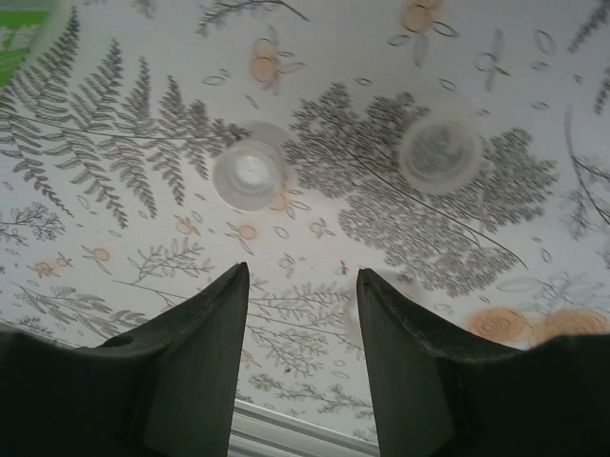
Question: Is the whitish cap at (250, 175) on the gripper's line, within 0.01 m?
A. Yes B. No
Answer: B. No

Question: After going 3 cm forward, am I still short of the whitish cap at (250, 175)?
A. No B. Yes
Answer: B. Yes

